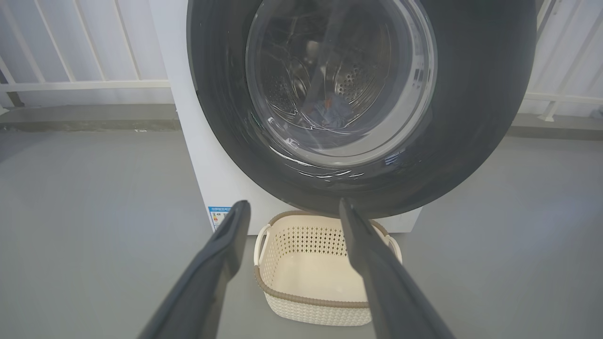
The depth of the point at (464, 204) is 79 cm.
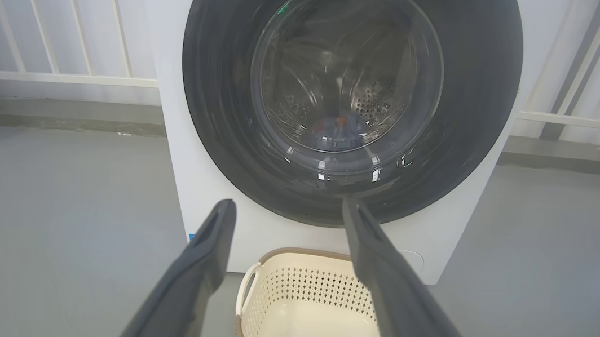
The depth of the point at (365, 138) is 48 cm.
